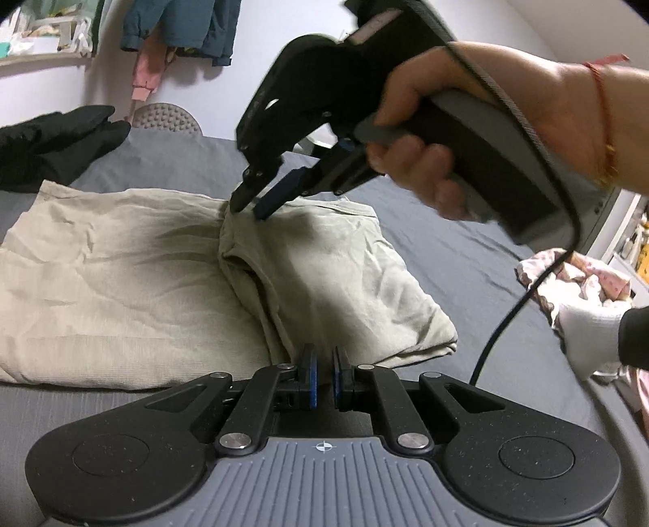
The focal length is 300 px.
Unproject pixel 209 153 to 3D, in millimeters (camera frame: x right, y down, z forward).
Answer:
(-164, -185, 382)

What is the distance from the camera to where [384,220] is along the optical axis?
39.4cm

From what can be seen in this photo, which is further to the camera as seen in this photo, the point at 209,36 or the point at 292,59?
the point at 209,36

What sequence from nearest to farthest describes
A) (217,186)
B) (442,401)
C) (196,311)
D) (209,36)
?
1. (442,401)
2. (196,311)
3. (217,186)
4. (209,36)

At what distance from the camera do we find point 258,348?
152 millimetres

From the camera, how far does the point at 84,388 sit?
0.097 metres

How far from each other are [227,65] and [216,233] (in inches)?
56.64

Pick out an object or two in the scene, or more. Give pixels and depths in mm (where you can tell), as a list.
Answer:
- beige garment (122, 283): 147 mm
- grey bed (467, 251): 435 mm
- black cable (507, 324)
- black garment (49, 150)

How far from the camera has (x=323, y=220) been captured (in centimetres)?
24.7

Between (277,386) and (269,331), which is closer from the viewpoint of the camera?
(277,386)

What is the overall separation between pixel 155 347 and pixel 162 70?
135.1 centimetres

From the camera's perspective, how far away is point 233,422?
6.7 centimetres

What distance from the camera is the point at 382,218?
40.0 centimetres

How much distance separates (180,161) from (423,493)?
0.393m

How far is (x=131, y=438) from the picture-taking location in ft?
0.175

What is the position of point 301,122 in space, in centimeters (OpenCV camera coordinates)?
(-1.3, -9.1, 15.4)

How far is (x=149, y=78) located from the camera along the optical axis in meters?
0.865

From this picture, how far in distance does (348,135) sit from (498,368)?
0.716 feet
